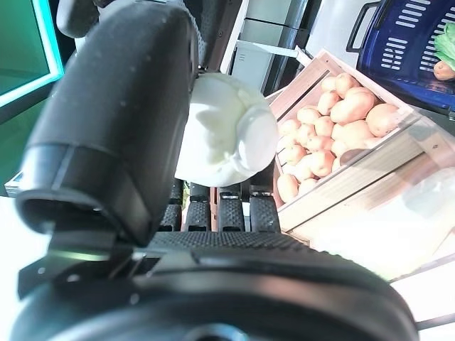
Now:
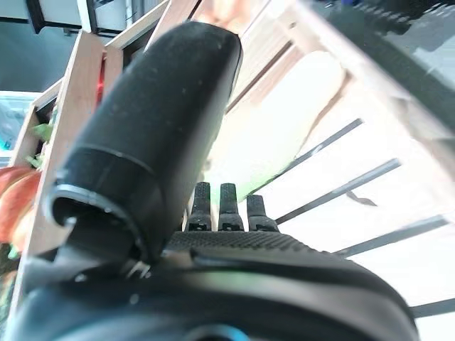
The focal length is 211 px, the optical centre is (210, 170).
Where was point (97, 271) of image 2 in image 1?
on the gripper
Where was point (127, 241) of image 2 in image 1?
on the gripper
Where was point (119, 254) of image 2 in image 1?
on the gripper
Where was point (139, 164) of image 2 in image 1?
on the gripper
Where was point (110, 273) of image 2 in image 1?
on the gripper
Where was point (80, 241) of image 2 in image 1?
on the gripper
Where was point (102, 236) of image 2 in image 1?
on the gripper
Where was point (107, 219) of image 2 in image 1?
on the gripper
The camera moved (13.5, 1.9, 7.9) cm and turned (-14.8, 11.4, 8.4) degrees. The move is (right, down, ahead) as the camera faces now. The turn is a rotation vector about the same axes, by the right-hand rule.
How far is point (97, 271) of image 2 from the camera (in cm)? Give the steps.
In image 1: it moves with the camera, so can't triangulate
Depth by eye ≈ 4.7 cm
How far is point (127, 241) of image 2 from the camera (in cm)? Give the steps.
In image 1: it moves with the camera, so can't triangulate
Depth by eye ≈ 5.0 cm
